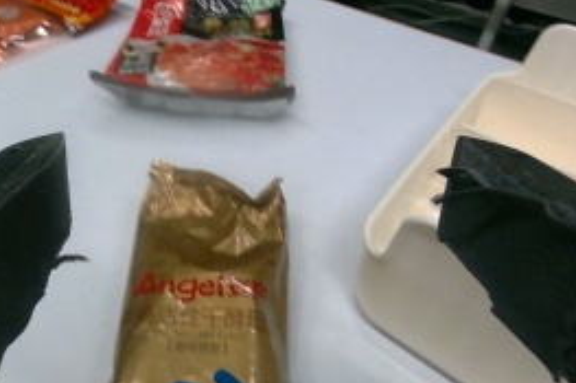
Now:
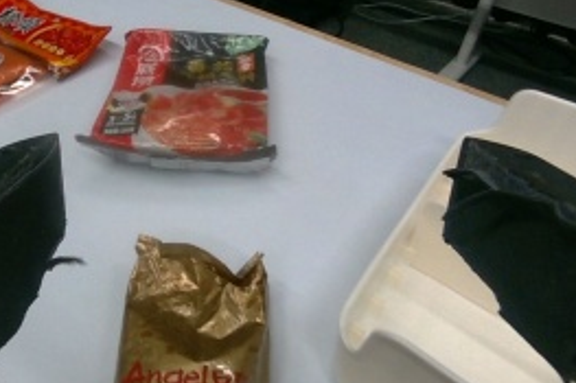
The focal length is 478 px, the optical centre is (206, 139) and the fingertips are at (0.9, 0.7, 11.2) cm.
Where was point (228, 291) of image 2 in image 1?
[245, 212]
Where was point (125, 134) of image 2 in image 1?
[140, 73]
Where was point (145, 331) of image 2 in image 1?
[158, 246]
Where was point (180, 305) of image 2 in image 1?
[195, 227]
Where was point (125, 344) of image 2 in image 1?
[137, 259]
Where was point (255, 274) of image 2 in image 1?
[272, 199]
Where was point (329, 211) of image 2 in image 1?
[348, 152]
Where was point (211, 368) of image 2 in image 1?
[227, 278]
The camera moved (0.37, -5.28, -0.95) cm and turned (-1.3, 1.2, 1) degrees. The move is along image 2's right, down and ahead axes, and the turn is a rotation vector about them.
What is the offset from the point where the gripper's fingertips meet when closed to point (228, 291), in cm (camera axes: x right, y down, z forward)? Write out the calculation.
Same point in image 1: (245, 212)
Lens distortion: small
Without the rotation = (245, 212) rotated by (1.3, -1.2, -1) degrees = (236, 200)
Shift in y = 200 - 291 = -91 px
Pixels from centre = 200 - 139 = 61 px
Depth = (focal length * move down - pixels from centre * move ahead) / shift = (478 * (-5.28) - 61 * (-0.95)) / (-91) = (-2523.84 - (-57.95)) / (-91) = -2465.89 / (-91) = 27.1 cm
Right of the camera = (x - centre x) * depth / focal length = (228 - 206) * 27.1 / 478 = 1.2 cm
Down from the camera = (y - centre y) * depth / focal length = (291 - 139) * 27.1 / 478 = 8.6 cm
Offset = (right, down, depth) - fingertips = (1.2, 8.6, 27.1) - (0.9, 0.7, 11.2) = (0.3, 7.9, 15.9) cm
If I closed now, would that point be between the fingertips? no
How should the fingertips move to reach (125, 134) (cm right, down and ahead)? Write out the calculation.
Same point in image 1: (140, 73)
Lens distortion: small
Without the rotation = (140, 73) rotated by (1.3, -1.2, -1) degrees = (128, 63)
Shift in y = 63 - 134 = -71 px
Pixels from centre = 63 - 139 = -76 px
Depth = (focal length * move down - pixels from centre * move ahead) / shift = (478 * (-5.28) - (-76) * (-0.95)) / (-71) = (-2523.84 - 72.2) / (-71) = -2596.04 / (-71) = 36.6 cm
Right of the camera = (x - centre x) * depth / focal length = (125 - 206) * 36.6 / 478 = -6.2 cm
Down from the camera = (y - centre y) * depth / focal length = (134 - 139) * 36.6 / 478 = -0.4 cm
Offset = (right, down, depth) - fingertips = (-6.2, -0.4, 36.6) - (0.9, 0.7, 11.2) = (-7.1, -1.1, 25.4) cm
If I closed now, would that point be between the fingertips? no
